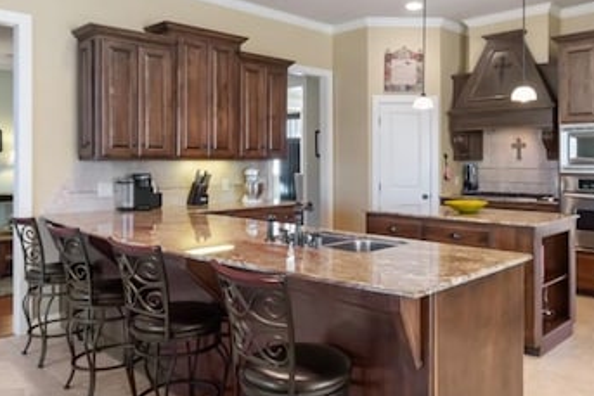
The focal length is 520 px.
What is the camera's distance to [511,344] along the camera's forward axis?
211 cm

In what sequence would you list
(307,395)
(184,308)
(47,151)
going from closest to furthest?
1. (307,395)
2. (184,308)
3. (47,151)

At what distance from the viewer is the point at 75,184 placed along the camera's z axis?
14.8 feet

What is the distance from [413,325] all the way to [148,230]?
83.4 inches

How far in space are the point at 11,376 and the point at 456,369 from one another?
9.49 feet

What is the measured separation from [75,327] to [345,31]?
4.28 meters

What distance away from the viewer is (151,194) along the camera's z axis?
467 centimetres

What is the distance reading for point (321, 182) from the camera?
21.3 feet

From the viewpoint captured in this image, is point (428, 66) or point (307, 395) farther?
point (428, 66)

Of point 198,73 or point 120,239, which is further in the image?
point 198,73

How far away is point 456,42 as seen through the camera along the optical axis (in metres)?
6.02

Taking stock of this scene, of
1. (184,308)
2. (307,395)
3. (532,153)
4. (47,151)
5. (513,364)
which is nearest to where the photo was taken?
(307,395)

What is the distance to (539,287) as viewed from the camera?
3.35m

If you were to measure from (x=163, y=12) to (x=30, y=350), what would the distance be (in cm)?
304

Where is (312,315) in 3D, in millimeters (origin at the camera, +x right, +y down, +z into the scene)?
(75, 480, 2155)

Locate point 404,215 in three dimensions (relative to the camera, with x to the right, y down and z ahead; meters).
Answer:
(0.86, 0.13, 4.01)

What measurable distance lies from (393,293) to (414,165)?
14.9 ft

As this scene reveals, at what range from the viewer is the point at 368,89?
593cm

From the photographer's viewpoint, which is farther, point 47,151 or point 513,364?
point 47,151

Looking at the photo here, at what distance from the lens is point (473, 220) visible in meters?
3.53

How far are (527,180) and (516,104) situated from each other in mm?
930

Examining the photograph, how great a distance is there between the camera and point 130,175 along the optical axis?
15.6 feet

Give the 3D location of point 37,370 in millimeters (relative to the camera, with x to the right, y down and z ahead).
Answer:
(-1623, 1090, 3567)
